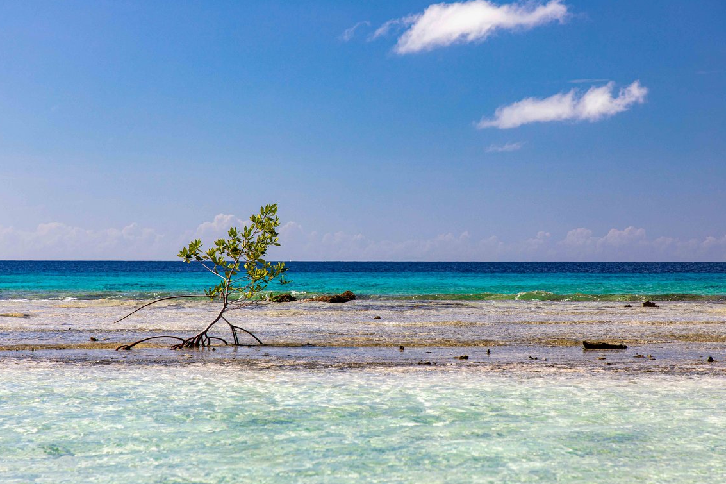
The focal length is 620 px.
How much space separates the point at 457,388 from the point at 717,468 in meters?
3.90

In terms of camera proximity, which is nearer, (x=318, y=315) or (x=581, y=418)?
(x=581, y=418)

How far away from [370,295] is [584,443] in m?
32.8

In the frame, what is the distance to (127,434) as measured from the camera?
6813 millimetres

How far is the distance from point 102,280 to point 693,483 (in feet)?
230

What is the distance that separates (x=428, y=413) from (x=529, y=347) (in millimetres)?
7328

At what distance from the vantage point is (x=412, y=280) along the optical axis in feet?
223

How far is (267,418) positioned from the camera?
748 cm

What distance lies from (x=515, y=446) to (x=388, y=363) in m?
5.35

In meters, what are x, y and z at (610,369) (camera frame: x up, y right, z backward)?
(-2.25, 4.37, -10.93)

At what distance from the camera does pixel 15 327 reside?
18417 millimetres

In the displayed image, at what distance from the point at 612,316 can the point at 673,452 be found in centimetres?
1890

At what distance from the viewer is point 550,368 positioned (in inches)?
435

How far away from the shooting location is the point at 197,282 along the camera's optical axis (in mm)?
67630

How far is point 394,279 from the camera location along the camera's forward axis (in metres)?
70.9

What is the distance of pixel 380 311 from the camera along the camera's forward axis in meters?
26.6

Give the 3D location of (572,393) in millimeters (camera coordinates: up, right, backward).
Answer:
(-2149, 2963, -8764)

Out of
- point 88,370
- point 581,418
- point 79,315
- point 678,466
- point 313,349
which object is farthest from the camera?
point 79,315

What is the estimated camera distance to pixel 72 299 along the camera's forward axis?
35.3 m

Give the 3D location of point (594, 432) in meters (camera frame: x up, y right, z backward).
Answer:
(-2.12, 2.58, -6.89)

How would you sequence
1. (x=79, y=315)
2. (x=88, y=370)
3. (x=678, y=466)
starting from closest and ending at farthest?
(x=678, y=466)
(x=88, y=370)
(x=79, y=315)

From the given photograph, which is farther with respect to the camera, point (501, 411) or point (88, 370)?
point (88, 370)

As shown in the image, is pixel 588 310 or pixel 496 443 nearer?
pixel 496 443
